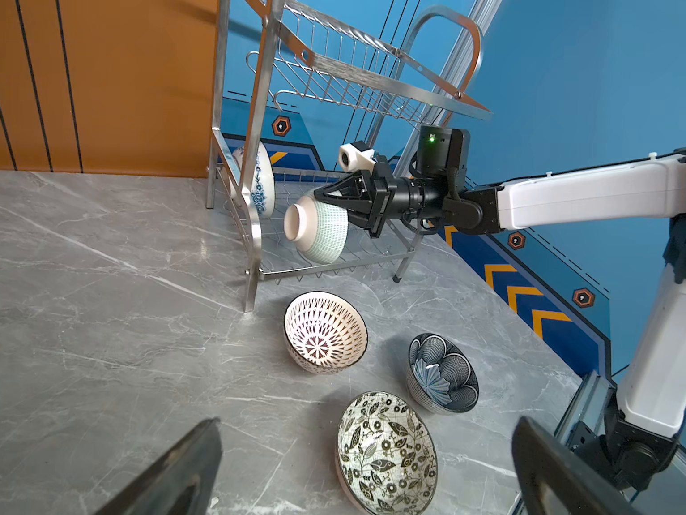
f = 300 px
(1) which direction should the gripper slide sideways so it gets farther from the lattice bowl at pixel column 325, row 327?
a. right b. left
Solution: a
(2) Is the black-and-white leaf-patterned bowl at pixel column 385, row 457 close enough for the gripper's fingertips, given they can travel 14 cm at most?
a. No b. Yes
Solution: a
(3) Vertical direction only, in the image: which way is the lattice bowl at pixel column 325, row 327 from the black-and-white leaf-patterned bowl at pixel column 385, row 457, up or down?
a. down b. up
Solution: b
